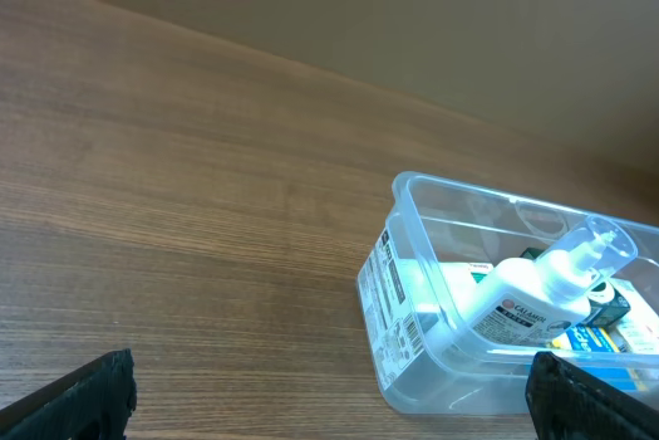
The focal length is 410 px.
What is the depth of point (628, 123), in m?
0.724
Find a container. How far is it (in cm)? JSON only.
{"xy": [456, 221], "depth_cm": 30.3}
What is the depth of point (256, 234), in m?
0.322
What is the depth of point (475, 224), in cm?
31.0
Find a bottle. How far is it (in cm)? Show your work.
Pixel: (529, 303)
Opposite edges: (537, 258), (574, 325)
Size in the image = √((574 - 537)² + (325 - 258)²) = 77 px
Real size ≈ 4.5 cm
Distance from the camera = focal length × real size / size in the image = 410 × 4.5 / 77 = 24.0 cm
